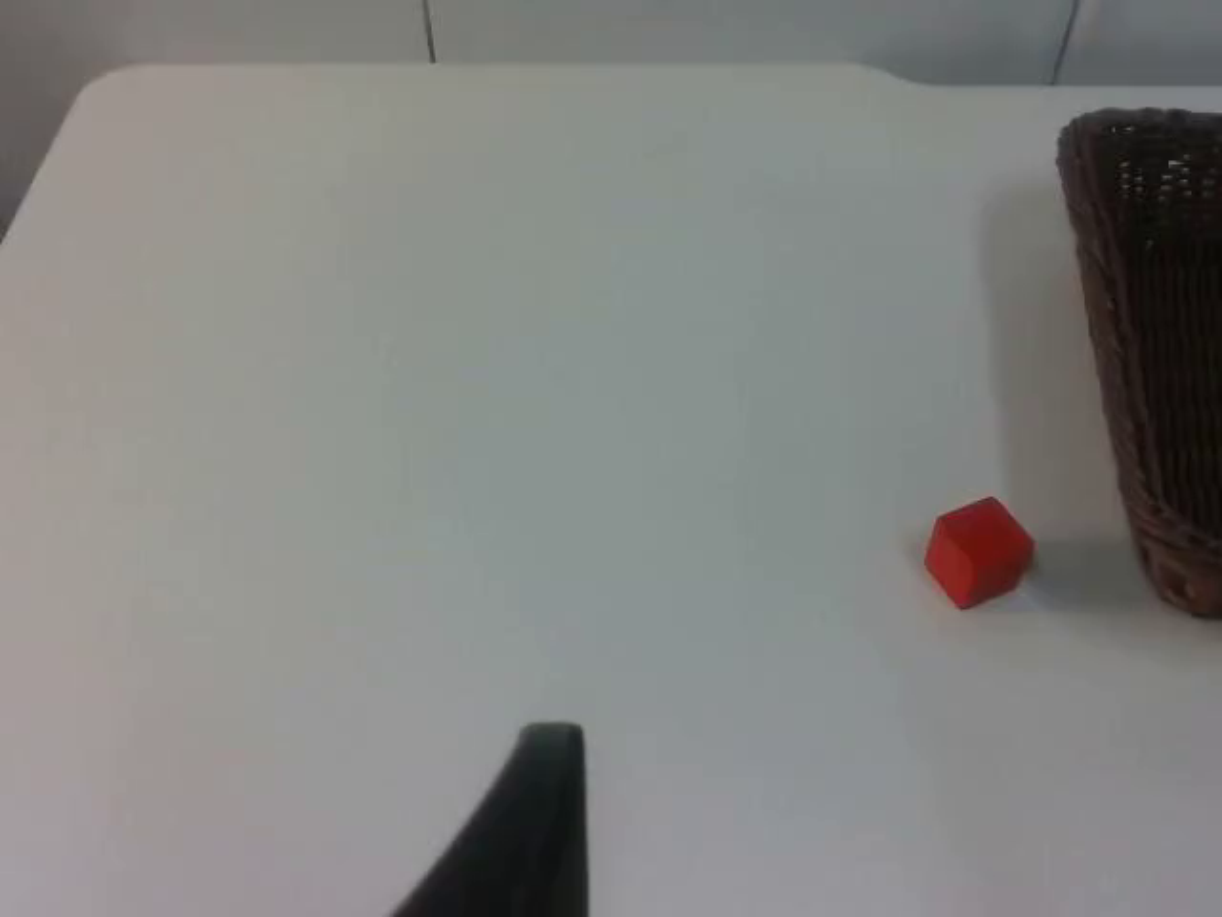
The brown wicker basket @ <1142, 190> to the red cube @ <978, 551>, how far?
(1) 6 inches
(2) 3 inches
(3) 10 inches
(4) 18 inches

3

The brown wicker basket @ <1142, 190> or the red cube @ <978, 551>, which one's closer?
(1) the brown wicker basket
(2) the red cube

2

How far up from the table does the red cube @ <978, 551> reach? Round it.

1 inch

